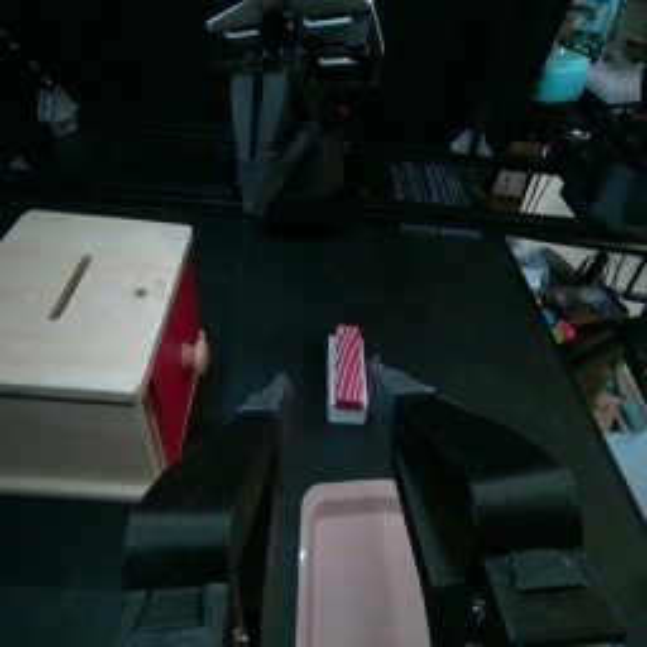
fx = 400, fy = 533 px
(1) What's the range from the camera to the pink tray at (352, 569), in centimeters?
Solution: 29.8 cm.
(2) What depth would a depth sensor at the camera report for the drawer at (97, 342), in centimeters?
Solution: 27.0 cm.
(3) Estimate how far the small red-and-white striped block at (344, 367) lies from the point at (79, 152) in the physical scene. Report lengths in centimeters.
Solution: 55.7 cm.
(4) Looking from the camera, how much further away is the black table at (481, 307) than the small red-and-white striped block at (344, 367), in centimeters?
Solution: 11.3 cm.
(5) Tell me the distance between the camera and the point at (390, 317). Report lengths in centimeters.
Solution: 47.1 cm.
(6) What's the distance between the point at (390, 317) and the black table at (481, 307), in centimeters?
Solution: 12.3 cm.
(7) Estimate the camera's range to the point at (61, 456). Report lengths in centimeters.
Solution: 29.2 cm.
